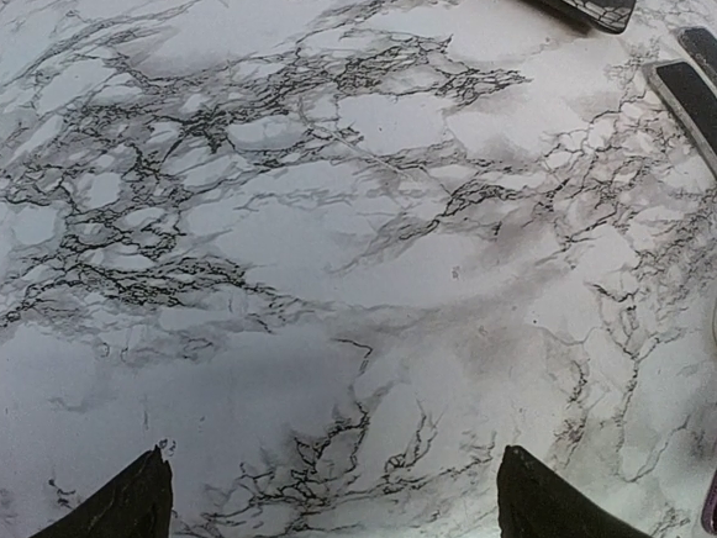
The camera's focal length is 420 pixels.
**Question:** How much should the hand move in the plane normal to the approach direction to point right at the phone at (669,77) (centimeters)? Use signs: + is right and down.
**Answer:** [+25.7, -12.2]

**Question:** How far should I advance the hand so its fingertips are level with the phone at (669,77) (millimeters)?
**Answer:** 199

